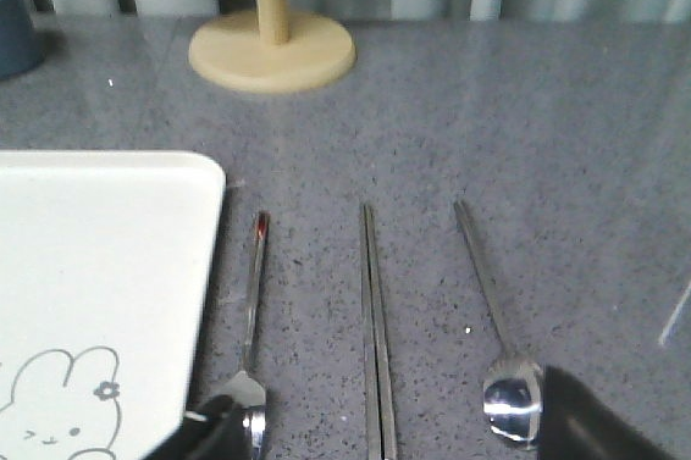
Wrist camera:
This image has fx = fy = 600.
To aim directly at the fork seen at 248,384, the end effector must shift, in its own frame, down.
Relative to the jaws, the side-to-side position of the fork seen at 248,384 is 71 mm to the left.
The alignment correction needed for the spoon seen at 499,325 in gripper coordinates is 60 mm to the right and 75 mm down.
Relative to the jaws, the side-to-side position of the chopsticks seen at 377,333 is 8 mm to the left.
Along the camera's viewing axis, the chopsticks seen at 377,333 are 330 mm out.
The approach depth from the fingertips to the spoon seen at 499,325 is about 205 mm.
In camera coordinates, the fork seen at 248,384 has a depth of 296 mm.
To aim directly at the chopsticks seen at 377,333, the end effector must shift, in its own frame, down.
